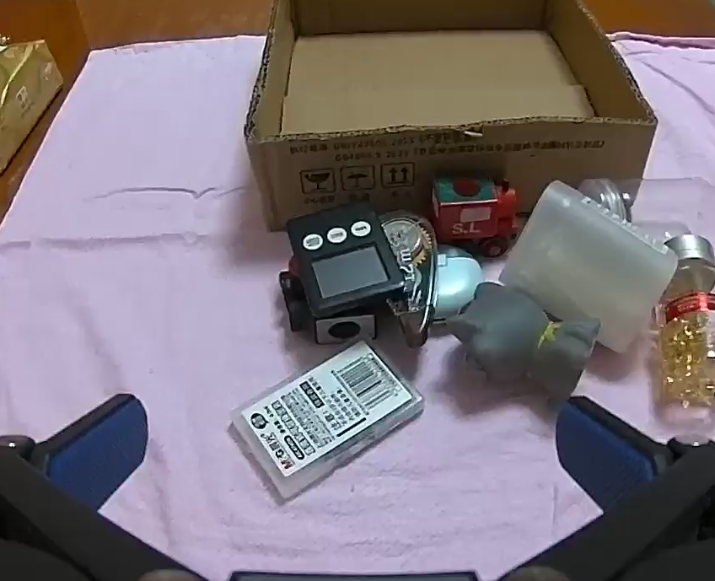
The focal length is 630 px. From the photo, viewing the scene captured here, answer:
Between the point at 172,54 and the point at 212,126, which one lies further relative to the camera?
the point at 172,54

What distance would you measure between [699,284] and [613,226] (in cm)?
6.8

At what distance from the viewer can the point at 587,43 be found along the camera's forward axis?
453 mm

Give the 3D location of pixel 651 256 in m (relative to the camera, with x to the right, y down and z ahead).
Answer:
(0.154, -0.016, 0.305)

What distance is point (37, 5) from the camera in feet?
2.287

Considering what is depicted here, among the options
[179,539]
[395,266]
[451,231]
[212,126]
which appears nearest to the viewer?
[179,539]

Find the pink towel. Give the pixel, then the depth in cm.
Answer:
(125, 276), 39.6 cm

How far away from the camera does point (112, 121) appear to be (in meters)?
0.506

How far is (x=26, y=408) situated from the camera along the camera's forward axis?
0.334 meters

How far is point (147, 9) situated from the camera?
0.644m

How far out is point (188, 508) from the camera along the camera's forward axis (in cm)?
29.8

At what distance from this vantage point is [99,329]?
36.9 centimetres

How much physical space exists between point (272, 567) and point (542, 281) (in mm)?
203

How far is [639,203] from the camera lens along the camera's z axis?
1.325 feet

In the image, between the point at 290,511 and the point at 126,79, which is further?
the point at 126,79

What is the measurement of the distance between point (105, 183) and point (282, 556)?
0.314m

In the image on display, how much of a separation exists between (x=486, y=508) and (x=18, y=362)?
0.951 ft

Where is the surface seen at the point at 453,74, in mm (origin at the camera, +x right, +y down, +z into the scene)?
(80, -180, 501)
